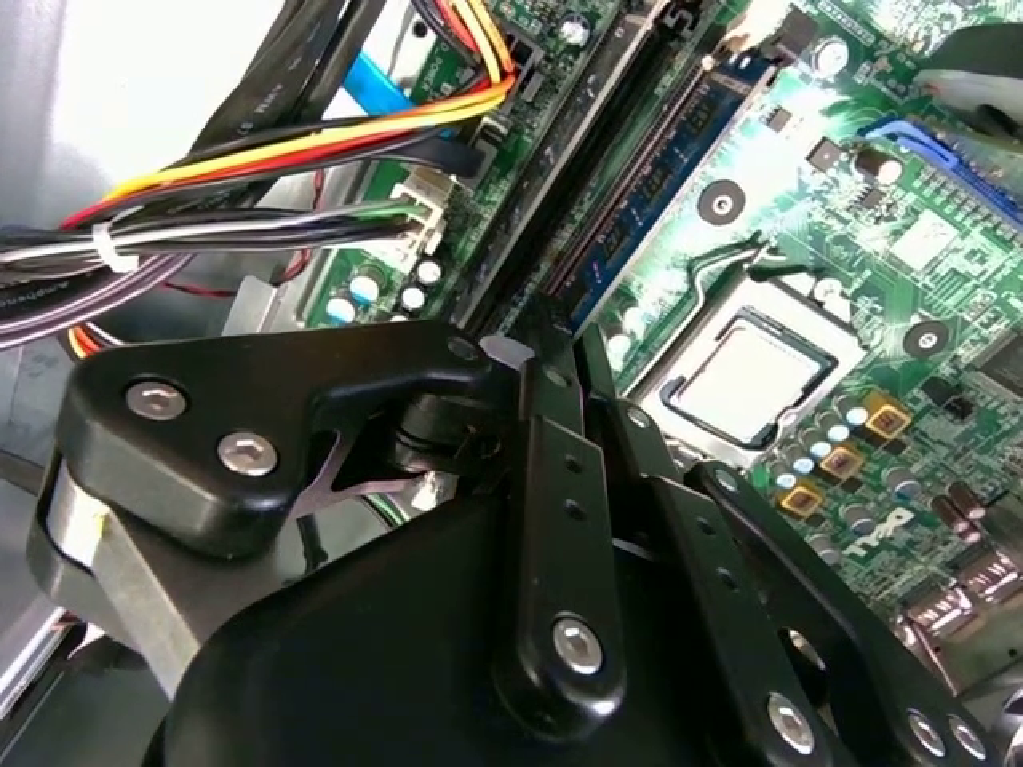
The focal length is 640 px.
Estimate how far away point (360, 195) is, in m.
0.167
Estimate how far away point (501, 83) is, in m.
0.122
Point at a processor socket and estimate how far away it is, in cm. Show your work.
Location: (758, 358)
Edges: (675, 437), (811, 300)
Size in the image = sqrt((811 - 675)^2 + (437 - 300)^2) = 193 px
Physical size ≈ 5.5 cm
Distance from the camera = focal length * physical size / size in the image = 640 * 5.5 / 193 = 18.2 cm
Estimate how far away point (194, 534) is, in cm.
7.0
